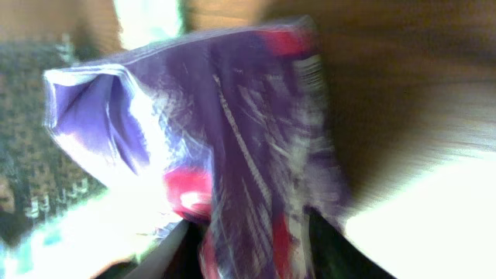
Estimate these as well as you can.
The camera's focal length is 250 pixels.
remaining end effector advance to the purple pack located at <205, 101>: 1.1 centimeters
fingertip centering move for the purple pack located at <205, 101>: left by 1.3 centimeters and up by 4.7 centimeters
